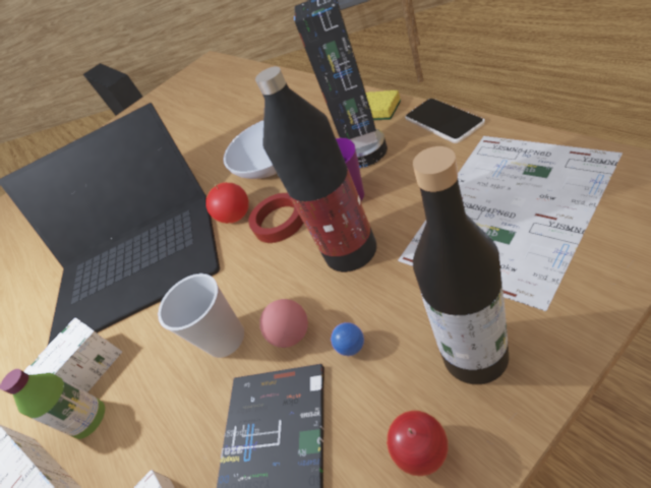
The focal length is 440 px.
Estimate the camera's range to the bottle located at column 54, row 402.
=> 58.6 cm.
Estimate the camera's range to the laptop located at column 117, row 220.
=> 92.1 cm.
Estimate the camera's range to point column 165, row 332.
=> 72.4 cm.
